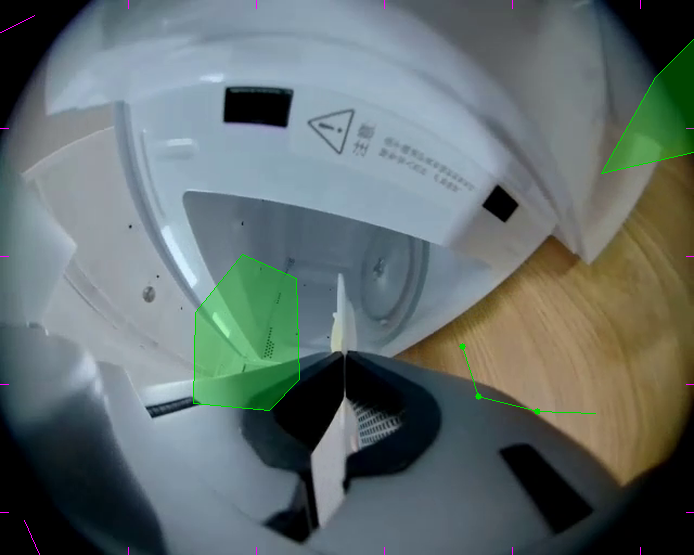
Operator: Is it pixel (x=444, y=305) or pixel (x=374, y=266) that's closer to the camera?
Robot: pixel (x=444, y=305)
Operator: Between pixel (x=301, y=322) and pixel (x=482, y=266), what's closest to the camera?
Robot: pixel (x=482, y=266)
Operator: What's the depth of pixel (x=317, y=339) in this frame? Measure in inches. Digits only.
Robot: 11.9
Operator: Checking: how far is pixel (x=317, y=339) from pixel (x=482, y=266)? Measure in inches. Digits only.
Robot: 11.4
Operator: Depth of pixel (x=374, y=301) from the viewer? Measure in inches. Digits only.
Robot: 10.7
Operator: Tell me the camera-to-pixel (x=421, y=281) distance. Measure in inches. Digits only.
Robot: 6.2
